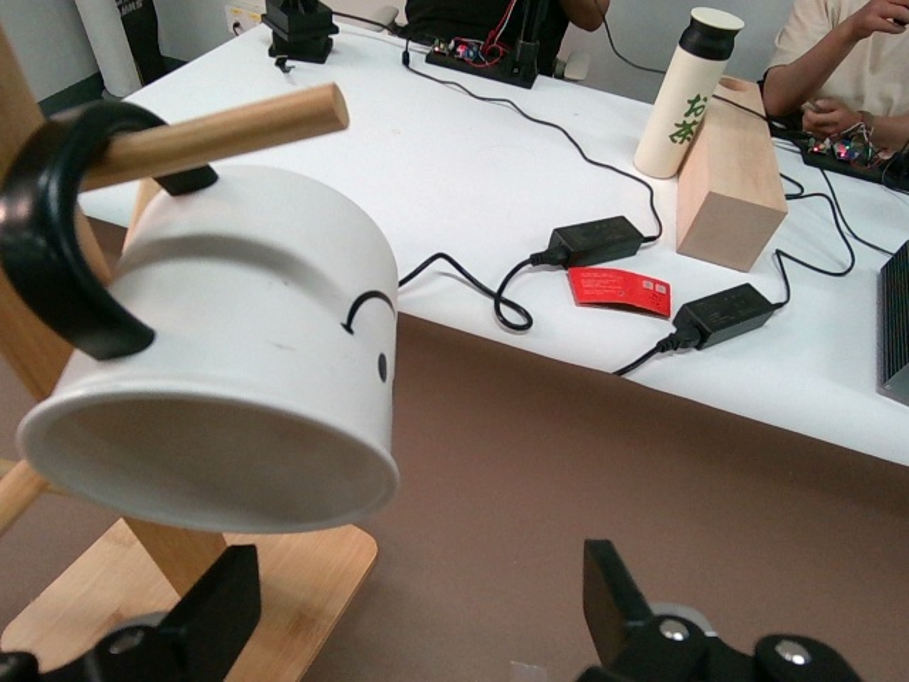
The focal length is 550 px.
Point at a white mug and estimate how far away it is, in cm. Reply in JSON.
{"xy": [247, 425], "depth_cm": 17.4}
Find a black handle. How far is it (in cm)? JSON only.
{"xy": [43, 259], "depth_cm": 10.8}
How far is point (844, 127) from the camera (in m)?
1.017
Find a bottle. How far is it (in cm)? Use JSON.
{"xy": [708, 39], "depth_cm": 68.4}
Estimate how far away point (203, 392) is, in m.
0.116
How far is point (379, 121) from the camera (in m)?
0.815
